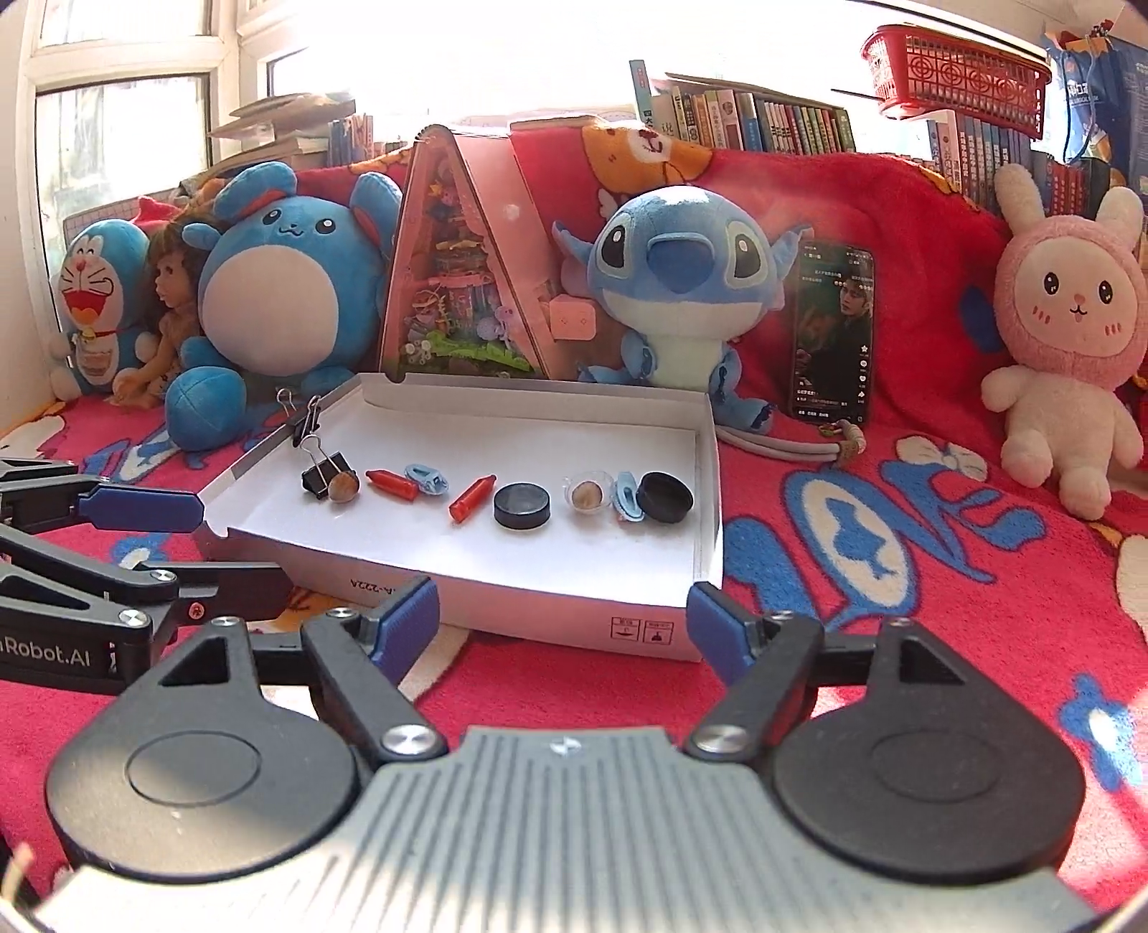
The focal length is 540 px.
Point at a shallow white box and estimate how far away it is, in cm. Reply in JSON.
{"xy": [528, 591], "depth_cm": 21.9}
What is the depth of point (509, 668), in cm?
22.4
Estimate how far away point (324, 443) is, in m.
0.393
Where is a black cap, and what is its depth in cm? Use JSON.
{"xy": [520, 503], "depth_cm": 31.2}
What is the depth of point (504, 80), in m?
0.619
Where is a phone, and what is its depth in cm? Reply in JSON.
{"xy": [831, 380], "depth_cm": 42.7}
